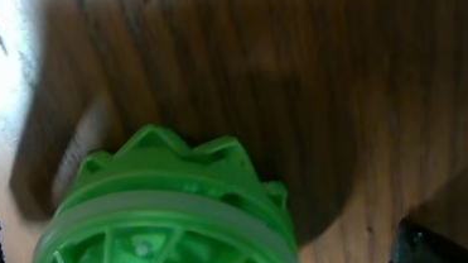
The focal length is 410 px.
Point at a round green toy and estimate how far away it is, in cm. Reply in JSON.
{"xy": [167, 248], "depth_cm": 6.9}
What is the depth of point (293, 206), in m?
0.094
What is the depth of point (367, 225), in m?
0.095
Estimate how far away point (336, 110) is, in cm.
8.0
